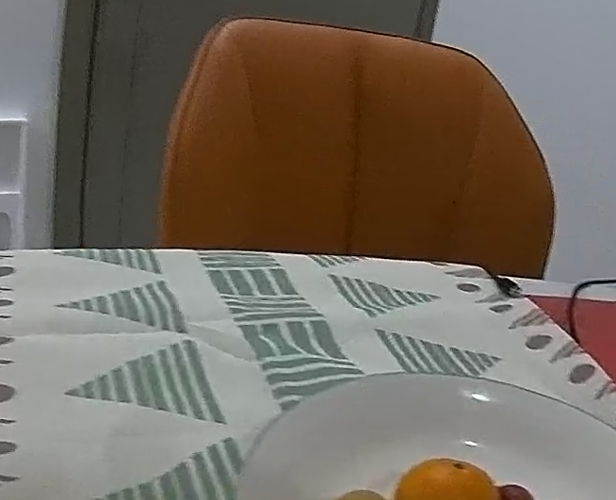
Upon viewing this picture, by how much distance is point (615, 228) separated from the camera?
1.114m

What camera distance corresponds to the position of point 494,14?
147.9 centimetres

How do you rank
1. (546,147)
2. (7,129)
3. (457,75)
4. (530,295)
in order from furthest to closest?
(7,129) → (546,147) → (457,75) → (530,295)

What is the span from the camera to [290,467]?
0.852ft

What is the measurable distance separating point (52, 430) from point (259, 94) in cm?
48.8

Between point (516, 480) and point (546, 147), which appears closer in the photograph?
point (516, 480)

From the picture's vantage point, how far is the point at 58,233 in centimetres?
165.3

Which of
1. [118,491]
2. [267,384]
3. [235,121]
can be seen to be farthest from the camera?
[235,121]

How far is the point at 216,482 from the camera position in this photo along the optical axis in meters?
0.283

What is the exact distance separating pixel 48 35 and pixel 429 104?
3.421ft

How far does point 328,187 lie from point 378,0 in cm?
105.5

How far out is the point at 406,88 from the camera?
2.647 feet

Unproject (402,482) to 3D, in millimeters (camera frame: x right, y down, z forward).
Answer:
(37, 91, 263)

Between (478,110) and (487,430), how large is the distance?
580 mm

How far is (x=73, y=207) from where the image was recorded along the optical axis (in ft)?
5.400

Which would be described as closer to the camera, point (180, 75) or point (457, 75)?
point (457, 75)

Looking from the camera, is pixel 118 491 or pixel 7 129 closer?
pixel 118 491

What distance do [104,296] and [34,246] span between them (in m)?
1.338

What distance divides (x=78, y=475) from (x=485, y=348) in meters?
0.267

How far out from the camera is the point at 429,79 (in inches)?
32.09

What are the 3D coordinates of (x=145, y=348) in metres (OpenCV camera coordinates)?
(-0.087, 0.052, 0.368)

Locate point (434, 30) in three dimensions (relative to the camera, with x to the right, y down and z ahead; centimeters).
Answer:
(31.6, -57.1, 172.3)

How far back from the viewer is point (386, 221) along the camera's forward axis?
0.821 metres
